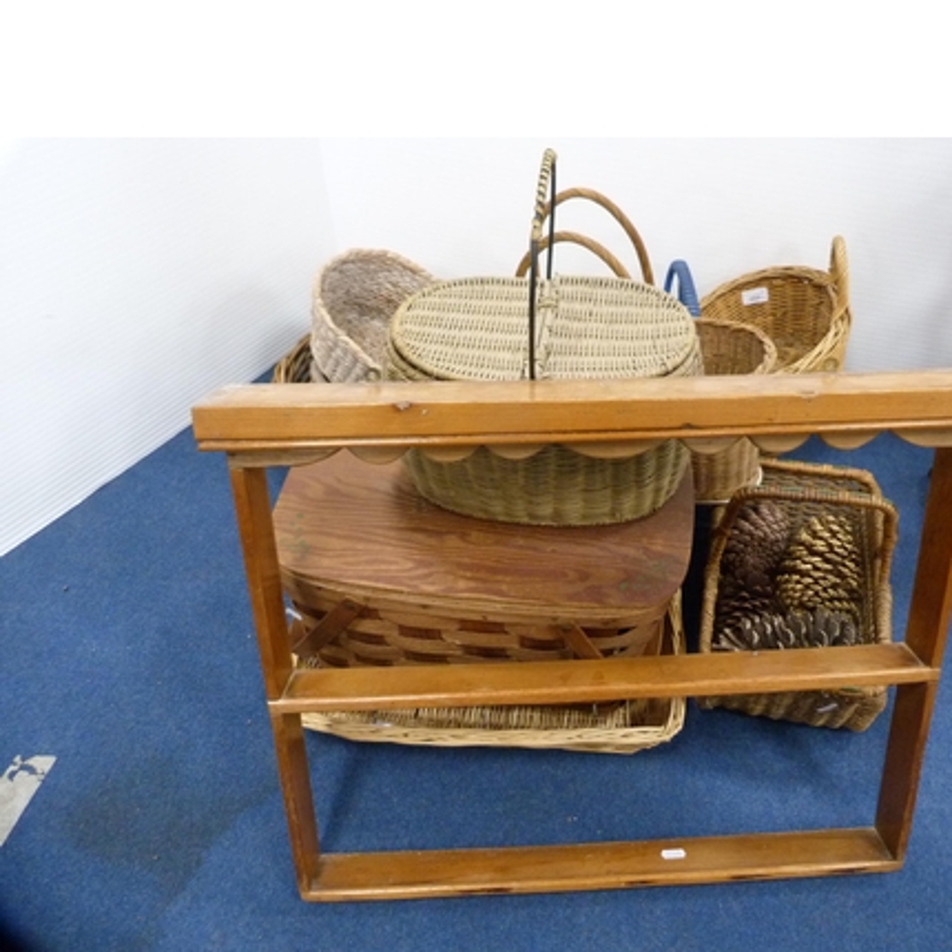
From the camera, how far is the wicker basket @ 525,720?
141.7 centimeters
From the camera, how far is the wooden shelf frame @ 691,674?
119.5 centimeters
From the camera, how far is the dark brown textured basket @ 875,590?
148.8 centimeters
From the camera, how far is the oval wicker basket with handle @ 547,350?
123.6 centimeters
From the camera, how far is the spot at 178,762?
142.9 centimeters
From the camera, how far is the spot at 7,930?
125.1 centimeters
